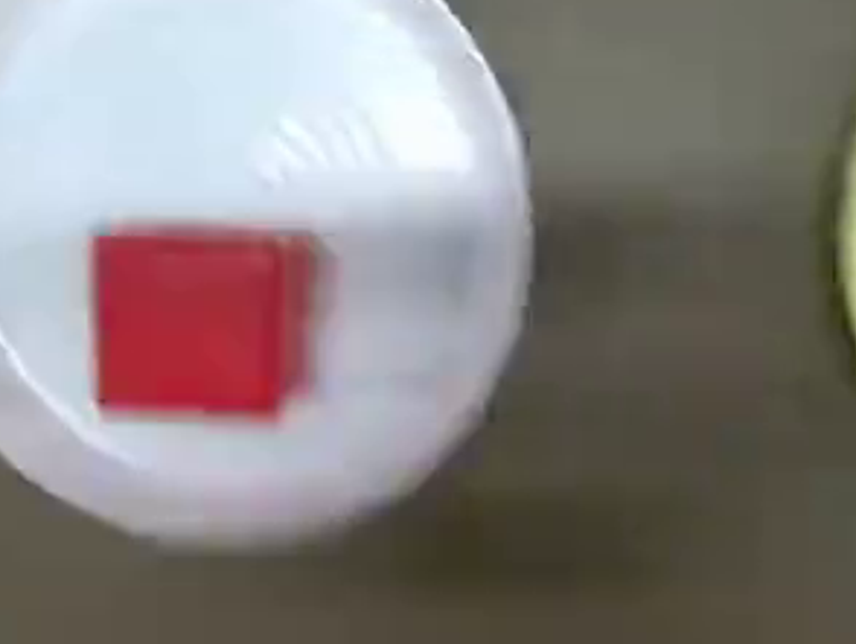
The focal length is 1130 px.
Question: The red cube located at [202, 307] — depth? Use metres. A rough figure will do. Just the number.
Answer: 0.29

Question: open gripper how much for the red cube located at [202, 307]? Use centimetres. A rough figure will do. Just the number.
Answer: 5

